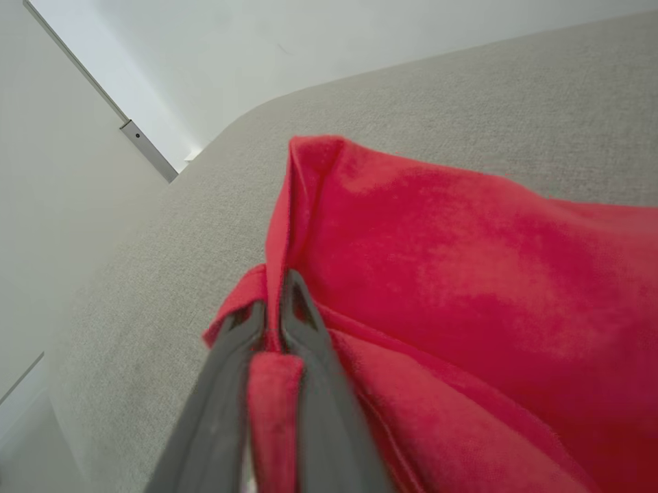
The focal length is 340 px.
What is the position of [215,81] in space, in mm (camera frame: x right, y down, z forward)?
(-267, -387, 792)

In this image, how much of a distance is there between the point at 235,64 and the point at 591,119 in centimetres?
71.5

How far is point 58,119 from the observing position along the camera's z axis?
27.95 inches

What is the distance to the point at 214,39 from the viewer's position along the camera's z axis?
0.699m

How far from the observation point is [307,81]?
2.161ft

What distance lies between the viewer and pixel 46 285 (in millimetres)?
697

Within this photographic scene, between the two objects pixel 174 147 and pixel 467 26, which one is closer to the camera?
pixel 467 26

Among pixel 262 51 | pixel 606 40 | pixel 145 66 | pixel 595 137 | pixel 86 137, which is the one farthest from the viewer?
pixel 145 66

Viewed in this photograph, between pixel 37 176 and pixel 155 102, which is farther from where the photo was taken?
pixel 155 102

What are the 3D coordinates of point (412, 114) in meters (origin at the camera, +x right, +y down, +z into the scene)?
(0.059, -0.095, 0.260)

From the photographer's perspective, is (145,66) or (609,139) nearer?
(609,139)

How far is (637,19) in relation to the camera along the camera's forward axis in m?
0.225

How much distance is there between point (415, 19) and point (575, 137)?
1.374ft

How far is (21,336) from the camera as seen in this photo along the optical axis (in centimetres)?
66.2

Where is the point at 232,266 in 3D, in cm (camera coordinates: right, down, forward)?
(-7.2, 1.4, 24.5)

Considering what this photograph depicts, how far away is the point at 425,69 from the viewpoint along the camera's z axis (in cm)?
31.7

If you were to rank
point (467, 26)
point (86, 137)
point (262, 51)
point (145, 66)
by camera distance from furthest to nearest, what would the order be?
point (145, 66), point (86, 137), point (262, 51), point (467, 26)

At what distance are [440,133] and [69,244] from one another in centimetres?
85.9

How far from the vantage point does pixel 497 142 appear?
0.193 metres

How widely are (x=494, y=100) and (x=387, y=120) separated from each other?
0.075 meters

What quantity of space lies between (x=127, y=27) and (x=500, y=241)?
1021 millimetres

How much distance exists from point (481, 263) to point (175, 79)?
0.961 meters

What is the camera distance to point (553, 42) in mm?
247
